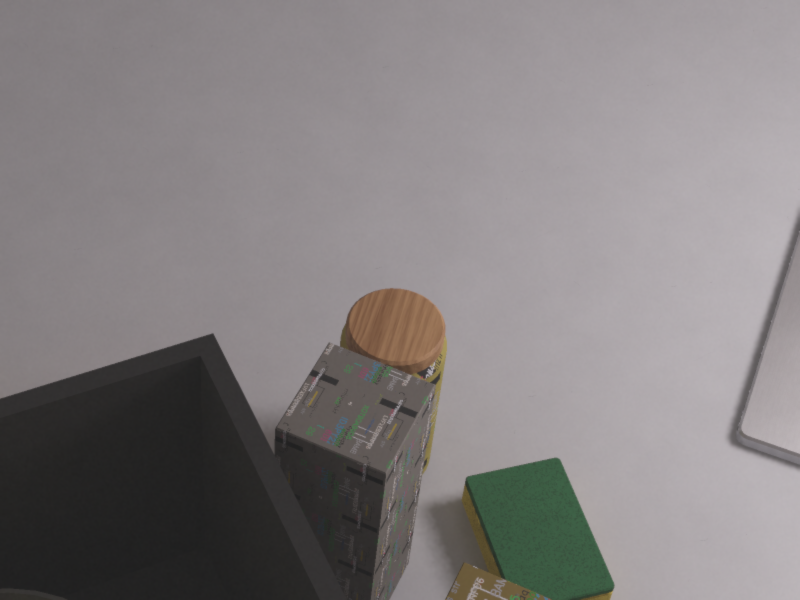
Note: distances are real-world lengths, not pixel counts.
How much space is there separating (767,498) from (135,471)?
475 mm

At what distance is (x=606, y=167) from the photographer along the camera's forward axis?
1.439 meters

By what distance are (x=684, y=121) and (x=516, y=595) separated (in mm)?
564

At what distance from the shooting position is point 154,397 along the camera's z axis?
3.299 ft

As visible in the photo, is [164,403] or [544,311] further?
[544,311]

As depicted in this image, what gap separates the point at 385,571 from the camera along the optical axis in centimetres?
108.7

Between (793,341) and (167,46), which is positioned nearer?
(793,341)

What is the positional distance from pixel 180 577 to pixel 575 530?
277mm

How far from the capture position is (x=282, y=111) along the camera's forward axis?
1.453 m

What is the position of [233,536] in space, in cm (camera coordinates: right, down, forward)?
(-10.7, 15.1, 105.9)

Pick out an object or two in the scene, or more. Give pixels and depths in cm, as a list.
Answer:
- box (358, 465): 96.8 cm

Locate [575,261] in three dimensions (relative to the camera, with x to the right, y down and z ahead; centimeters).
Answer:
(14.5, -3.2, 136.5)

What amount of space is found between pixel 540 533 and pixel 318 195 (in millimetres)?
382

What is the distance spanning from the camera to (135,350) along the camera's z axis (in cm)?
127.1

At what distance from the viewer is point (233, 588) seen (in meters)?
1.109

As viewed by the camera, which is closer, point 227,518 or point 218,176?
point 227,518

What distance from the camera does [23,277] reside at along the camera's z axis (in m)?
1.309

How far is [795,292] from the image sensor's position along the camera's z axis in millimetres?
1345
